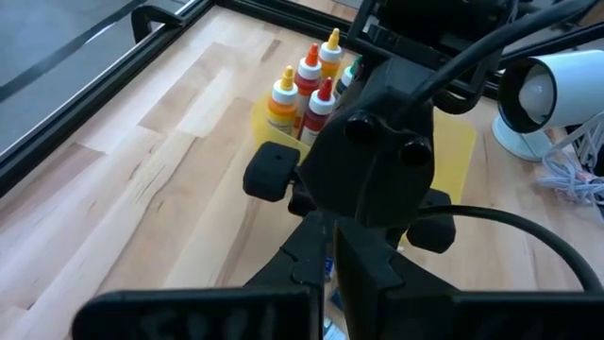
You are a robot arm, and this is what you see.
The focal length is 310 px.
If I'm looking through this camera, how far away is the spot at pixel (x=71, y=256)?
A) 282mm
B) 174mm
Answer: A) 282mm
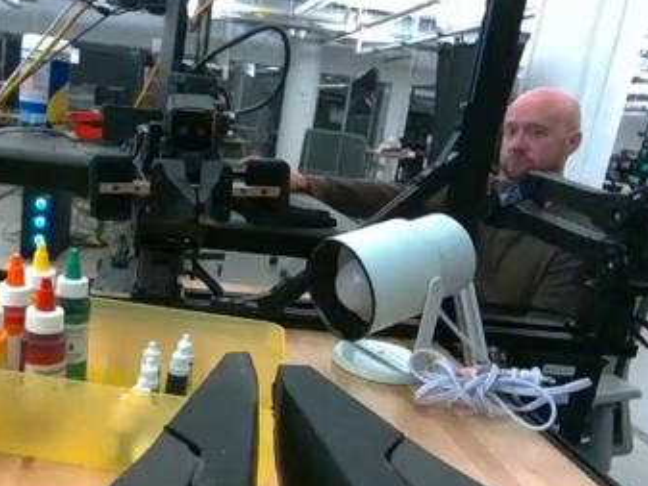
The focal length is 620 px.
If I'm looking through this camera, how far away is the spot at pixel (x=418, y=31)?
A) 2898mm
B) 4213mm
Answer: B) 4213mm
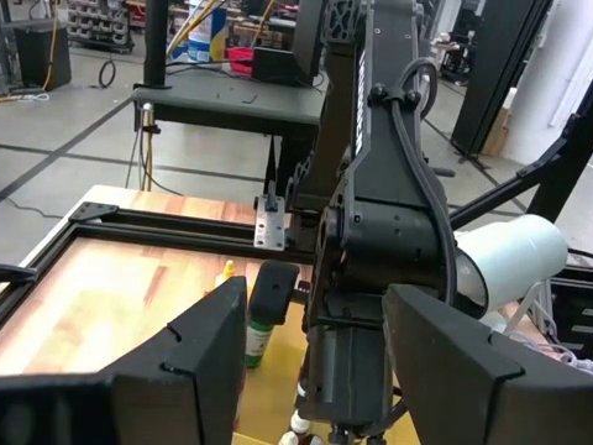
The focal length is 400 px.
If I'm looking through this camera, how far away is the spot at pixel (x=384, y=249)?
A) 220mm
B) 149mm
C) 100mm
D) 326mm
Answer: A) 220mm
